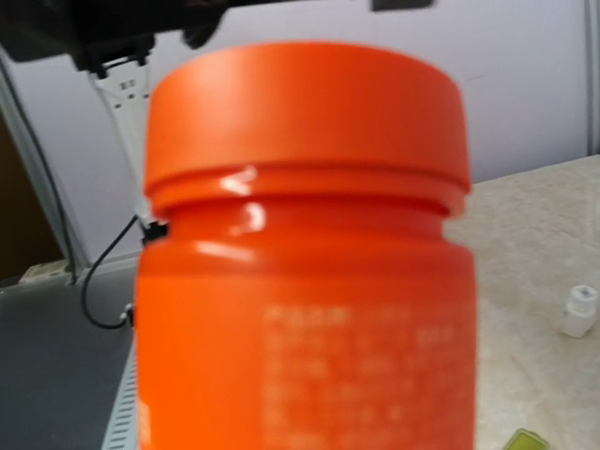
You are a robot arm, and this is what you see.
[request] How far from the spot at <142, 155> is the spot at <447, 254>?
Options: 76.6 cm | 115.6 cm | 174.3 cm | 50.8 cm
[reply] 50.8 cm
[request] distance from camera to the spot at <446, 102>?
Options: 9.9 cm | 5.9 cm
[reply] 5.9 cm
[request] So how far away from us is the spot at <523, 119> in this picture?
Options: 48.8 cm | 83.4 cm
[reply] 83.4 cm
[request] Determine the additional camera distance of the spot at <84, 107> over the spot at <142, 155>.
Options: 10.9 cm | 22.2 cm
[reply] 22.2 cm
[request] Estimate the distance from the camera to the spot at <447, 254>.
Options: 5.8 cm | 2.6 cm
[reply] 5.8 cm
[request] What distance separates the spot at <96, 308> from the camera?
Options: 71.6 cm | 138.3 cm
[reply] 71.6 cm
